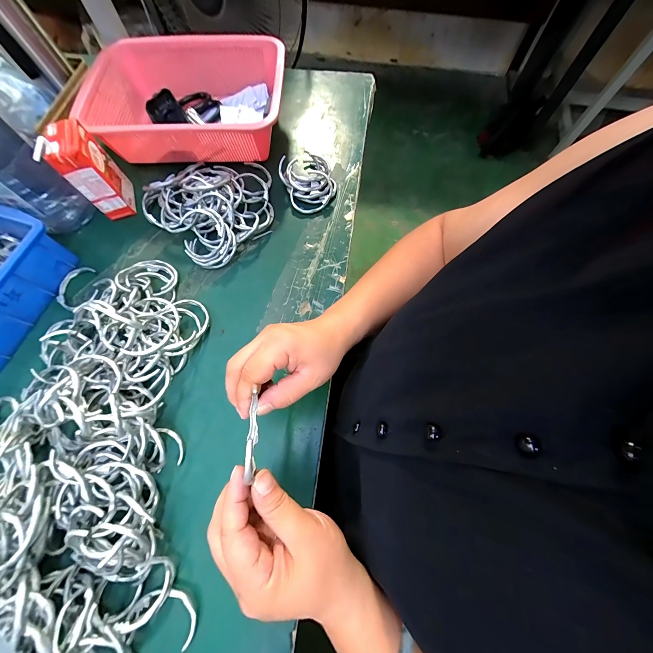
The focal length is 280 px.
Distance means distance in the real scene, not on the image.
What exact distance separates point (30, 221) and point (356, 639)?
1.771 feet

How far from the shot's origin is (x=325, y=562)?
185 millimetres

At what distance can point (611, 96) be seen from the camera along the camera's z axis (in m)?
1.323

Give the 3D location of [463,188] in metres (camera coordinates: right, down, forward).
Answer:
(0.726, -0.730, 1.486)

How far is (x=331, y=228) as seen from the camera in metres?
0.421

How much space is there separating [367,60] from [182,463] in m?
2.236

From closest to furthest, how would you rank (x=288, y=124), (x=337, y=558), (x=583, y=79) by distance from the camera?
(x=337, y=558), (x=288, y=124), (x=583, y=79)

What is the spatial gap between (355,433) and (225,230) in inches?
12.15

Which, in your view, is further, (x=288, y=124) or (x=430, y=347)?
(x=288, y=124)

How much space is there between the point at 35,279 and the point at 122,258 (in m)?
0.099

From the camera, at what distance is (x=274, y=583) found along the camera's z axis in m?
0.172

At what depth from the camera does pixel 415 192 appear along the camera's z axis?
1461 millimetres

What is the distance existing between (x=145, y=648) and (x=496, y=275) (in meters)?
0.437

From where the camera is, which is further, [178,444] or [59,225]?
[59,225]

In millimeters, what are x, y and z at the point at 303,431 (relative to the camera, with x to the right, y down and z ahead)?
(-27, 121, 322)

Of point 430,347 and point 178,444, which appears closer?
point 430,347

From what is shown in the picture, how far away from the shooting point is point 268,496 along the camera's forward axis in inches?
7.52

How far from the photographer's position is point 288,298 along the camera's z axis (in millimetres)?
382

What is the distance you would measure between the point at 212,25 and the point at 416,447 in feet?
2.721

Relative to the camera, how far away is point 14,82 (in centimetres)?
47.0

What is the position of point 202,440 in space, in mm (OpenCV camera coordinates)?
(-141, 130, 319)

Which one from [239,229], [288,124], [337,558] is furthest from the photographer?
[288,124]

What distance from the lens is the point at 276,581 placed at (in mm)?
172
